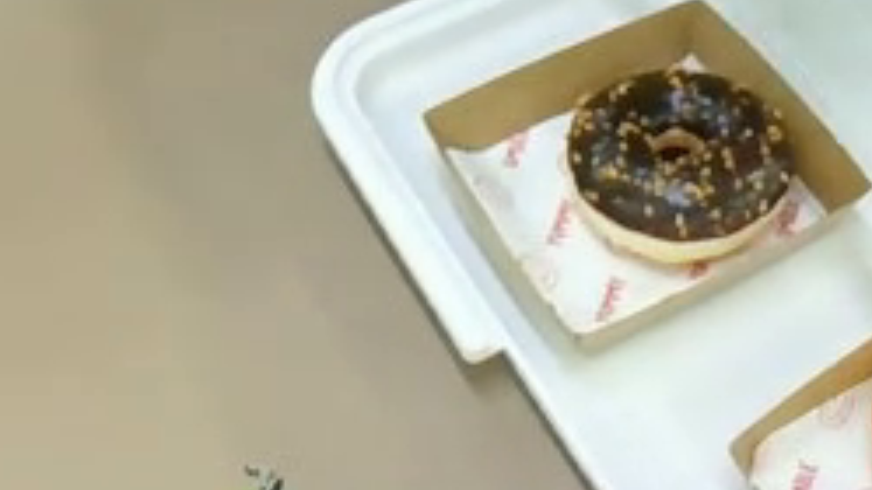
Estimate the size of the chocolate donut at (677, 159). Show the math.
Actual size ≈ 8.8 cm
Edges: (576, 189), (785, 142)
Size in pixels = √((785 − 576)² + (189 − 142)²) = 214 px
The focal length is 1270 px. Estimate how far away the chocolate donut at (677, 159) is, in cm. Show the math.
Depth = focal length × actual size / size in pixels = 1270 × 8.8 / 214 = 52.2 cm
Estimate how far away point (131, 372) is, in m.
0.487
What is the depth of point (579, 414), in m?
0.461
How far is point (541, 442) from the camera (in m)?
0.473
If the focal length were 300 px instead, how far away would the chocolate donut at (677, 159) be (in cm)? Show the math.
Depth = focal length × actual size / size in pixels = 300 × 8.8 / 214 = 12.3 cm
